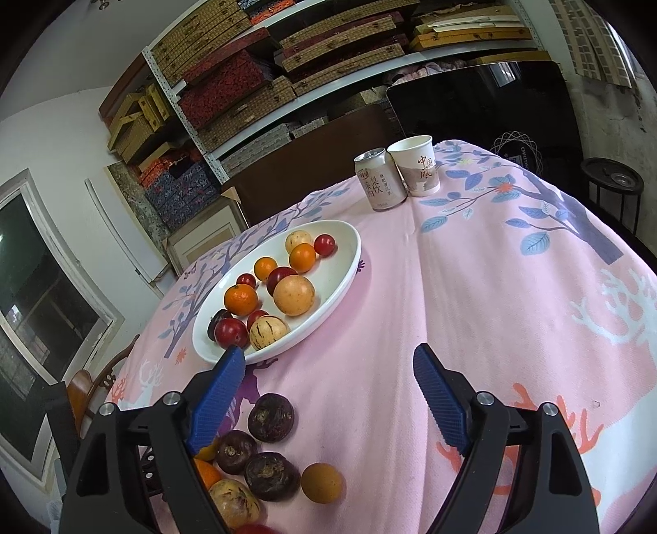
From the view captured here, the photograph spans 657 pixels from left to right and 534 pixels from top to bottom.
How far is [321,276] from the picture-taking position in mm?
314

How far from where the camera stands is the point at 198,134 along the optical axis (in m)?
1.013

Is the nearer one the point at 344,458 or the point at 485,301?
the point at 344,458

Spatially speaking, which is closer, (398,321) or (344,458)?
(344,458)

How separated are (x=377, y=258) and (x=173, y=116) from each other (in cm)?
151.9

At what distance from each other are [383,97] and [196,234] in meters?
1.241

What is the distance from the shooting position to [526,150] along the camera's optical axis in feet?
2.532

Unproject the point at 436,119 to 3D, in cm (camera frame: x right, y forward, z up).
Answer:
(43.5, 81.5, 65.6)

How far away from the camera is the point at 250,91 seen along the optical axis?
0.850 meters

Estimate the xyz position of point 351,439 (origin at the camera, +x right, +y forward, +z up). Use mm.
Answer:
(15, 150, -110)

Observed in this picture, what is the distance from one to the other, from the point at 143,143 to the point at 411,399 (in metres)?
1.775

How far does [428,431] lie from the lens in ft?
0.422

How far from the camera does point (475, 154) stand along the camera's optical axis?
37.2cm

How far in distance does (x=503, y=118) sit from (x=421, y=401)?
47.09 inches

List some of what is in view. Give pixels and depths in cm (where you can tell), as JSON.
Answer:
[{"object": "black stool", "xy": [612, 177]}, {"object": "drink can", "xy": [380, 181], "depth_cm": 35.6}, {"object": "paper cup", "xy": [416, 169], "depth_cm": 33.0}, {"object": "white oval plate", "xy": [341, 263], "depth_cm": 31.1}]

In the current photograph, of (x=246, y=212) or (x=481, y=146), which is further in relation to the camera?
(x=246, y=212)

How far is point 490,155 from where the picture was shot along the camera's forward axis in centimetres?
33.8

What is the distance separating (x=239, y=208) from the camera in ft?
3.905
